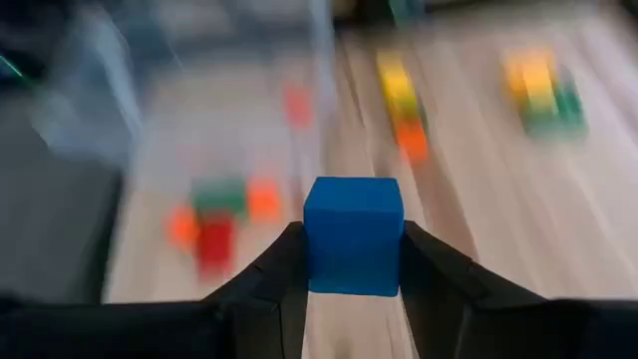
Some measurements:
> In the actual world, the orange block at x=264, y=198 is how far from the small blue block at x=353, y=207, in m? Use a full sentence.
The distance separating the orange block at x=264, y=198 and the small blue block at x=353, y=207 is roughly 0.302 m.
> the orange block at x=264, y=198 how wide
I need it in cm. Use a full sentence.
The real width of the orange block at x=264, y=198 is roughly 4.0 cm.
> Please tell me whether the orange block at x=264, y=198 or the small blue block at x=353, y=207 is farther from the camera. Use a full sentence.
In terms of distance to the camera, between the orange block at x=264, y=198 and the small blue block at x=353, y=207 the larger belongs to the orange block.
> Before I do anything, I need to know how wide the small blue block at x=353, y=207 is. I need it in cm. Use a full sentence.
The width of the small blue block at x=353, y=207 is 2.7 cm.
